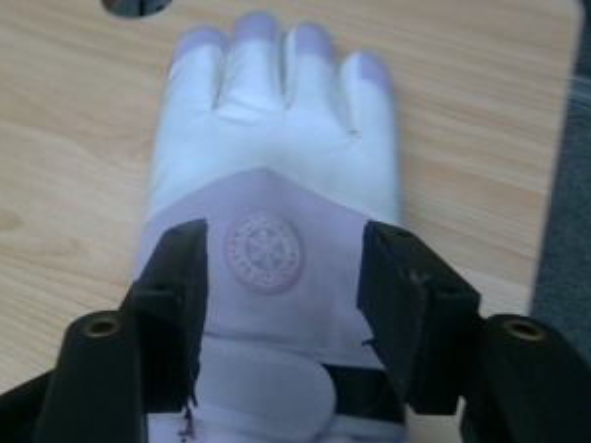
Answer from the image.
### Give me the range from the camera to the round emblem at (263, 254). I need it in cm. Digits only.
15.0

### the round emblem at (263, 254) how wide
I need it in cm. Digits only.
2.7

